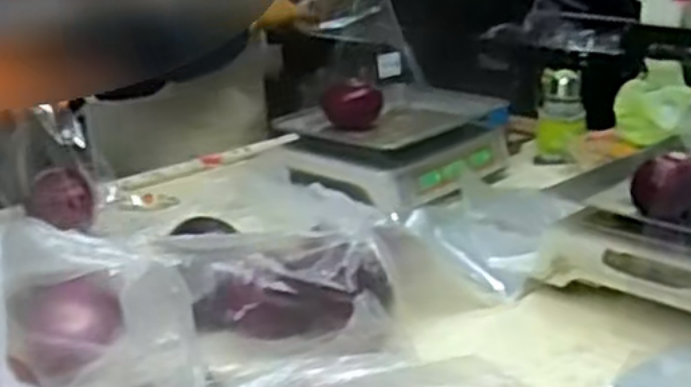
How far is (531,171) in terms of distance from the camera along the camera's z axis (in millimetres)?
1480

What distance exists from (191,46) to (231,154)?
0.190 meters

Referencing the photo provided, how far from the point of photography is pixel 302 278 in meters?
0.878

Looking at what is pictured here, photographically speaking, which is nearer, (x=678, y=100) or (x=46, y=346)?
(x=46, y=346)

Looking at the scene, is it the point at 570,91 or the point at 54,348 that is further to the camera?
the point at 570,91

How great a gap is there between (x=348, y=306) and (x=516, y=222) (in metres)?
0.419

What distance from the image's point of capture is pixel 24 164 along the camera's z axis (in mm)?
1146

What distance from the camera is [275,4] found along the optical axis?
1526mm

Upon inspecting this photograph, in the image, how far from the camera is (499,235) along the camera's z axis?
120.7 cm

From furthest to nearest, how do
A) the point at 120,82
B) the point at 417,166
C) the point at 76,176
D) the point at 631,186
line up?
the point at 120,82
the point at 417,166
the point at 76,176
the point at 631,186

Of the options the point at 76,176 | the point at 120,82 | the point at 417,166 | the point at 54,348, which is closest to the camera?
the point at 54,348

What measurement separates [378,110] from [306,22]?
271 mm

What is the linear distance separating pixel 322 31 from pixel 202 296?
836 millimetres

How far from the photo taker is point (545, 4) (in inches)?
73.23

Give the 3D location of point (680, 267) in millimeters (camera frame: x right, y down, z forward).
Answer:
(331, 73, 898)

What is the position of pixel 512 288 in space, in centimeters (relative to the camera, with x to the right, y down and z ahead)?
(19.3, 11.0, 106.1)

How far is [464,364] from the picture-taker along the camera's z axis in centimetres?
72.6

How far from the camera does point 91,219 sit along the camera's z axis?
1188 millimetres

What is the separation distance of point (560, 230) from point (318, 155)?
0.412 m

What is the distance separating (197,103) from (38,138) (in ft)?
1.436

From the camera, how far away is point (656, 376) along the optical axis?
893mm

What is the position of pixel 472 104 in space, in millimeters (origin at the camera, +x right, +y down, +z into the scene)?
(206, -143, 1505)

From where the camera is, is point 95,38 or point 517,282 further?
point 95,38
